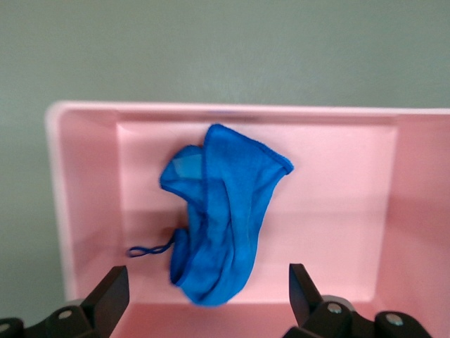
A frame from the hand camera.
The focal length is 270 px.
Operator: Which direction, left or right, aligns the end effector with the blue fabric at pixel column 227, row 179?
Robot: Should be right.
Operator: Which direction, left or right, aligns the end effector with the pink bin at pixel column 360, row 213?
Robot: Should be right.
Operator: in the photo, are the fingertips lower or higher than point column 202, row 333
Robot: The fingertips are higher in the photo.
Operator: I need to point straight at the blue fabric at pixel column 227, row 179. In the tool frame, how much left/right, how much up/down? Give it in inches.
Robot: The gripper should go 0.5 inches to the right and 1.5 inches up.
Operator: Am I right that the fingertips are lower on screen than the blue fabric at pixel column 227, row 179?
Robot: Yes.
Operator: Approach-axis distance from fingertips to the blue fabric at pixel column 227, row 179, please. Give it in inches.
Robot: 4.2 inches along the approach axis.
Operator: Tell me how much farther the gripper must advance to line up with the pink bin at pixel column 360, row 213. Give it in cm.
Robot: Around 14.4 centimetres to go.
